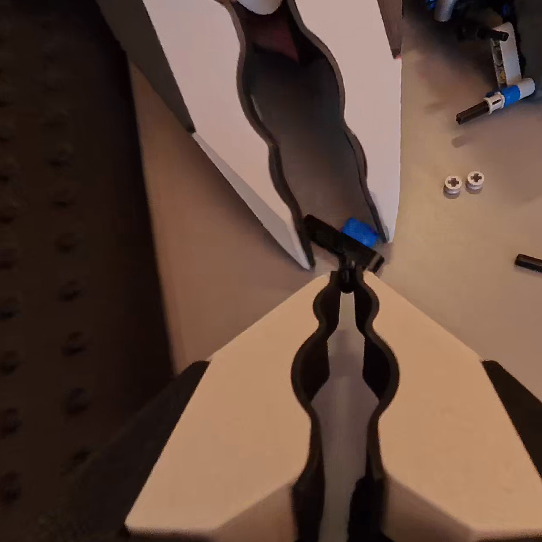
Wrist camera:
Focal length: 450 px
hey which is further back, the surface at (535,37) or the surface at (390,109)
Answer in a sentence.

The surface at (535,37) sits farther back.

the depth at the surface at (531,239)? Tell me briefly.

Around 17.7 cm.

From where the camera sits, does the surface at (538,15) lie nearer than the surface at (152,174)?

Yep.

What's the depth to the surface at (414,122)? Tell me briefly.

About 21.7 cm from the camera.

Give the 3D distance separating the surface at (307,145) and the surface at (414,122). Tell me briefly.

approx 5.3 cm

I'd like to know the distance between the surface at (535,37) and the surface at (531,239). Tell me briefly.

About 8.7 cm apart.

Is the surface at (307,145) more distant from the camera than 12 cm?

Yep.

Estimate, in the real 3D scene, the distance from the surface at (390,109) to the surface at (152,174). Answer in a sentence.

That's roughly 12.3 cm.

